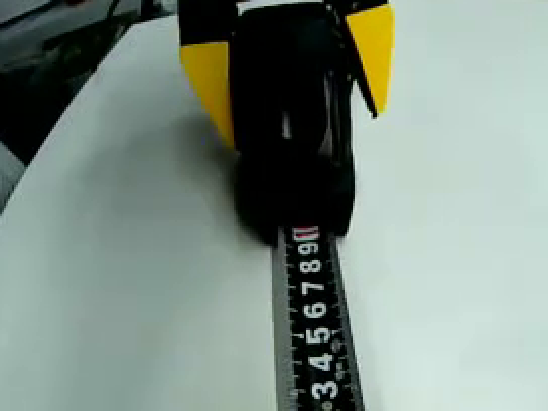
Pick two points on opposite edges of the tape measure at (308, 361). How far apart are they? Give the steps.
True size ≈ 2.5 cm
Opposite edges: (278, 366), (354, 354)
Size in the image = √((354 - 278)² + (366 - 354)²) = 77 px
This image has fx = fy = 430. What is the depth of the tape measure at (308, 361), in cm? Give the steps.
Distance = focal length · true size / size in the image = 430 · 2.5 / 77 = 14.0 cm
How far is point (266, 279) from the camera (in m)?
0.17
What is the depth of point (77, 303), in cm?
16.7
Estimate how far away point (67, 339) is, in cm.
15.3
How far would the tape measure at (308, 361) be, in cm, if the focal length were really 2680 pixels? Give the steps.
Distance = focal length · true size / size in the image = 2680 · 2.5 / 77 = 87.0 cm
